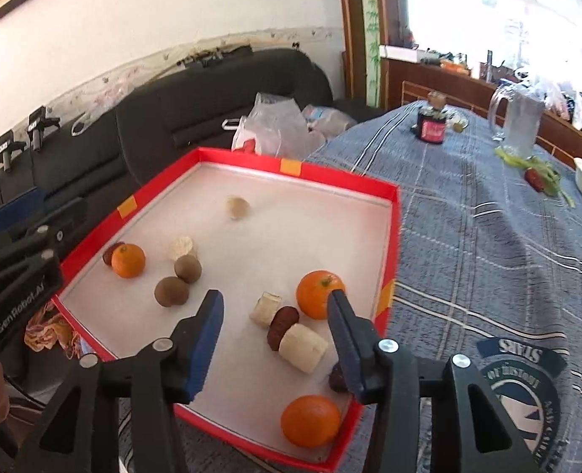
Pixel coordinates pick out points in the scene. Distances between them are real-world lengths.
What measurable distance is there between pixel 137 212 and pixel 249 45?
3.893 ft

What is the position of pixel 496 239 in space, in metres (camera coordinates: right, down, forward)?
(0.232, 0.004, 0.224)

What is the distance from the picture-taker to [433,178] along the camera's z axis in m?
0.318

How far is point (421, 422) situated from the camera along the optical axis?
0.121 m

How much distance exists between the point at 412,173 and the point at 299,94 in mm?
1010

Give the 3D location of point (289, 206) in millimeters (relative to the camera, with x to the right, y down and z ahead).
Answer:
(-2, -32, 274)

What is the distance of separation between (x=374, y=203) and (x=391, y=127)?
0.243 metres

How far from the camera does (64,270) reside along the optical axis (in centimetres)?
17.1

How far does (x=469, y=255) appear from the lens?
0.219 meters

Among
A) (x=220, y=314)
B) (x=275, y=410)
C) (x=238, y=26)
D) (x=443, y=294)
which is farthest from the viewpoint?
(x=238, y=26)

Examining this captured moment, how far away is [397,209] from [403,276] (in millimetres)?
67

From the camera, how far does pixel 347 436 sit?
0.343 feet

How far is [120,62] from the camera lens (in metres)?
0.759

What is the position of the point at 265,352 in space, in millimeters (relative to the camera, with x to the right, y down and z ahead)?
(-17, 79, 163)

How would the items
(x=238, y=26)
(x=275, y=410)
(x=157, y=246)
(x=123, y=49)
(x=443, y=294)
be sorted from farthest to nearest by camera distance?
(x=238, y=26), (x=123, y=49), (x=157, y=246), (x=443, y=294), (x=275, y=410)

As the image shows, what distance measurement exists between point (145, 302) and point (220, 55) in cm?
123.4

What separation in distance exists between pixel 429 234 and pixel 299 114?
0.682 metres

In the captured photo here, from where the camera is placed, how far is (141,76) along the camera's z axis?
2.809 feet

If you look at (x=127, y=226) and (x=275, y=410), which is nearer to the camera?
(x=275, y=410)

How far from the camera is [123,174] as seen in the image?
2.637ft

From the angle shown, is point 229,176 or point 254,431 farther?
point 229,176

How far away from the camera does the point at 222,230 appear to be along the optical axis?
0.809 ft

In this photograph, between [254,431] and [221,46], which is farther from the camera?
[221,46]
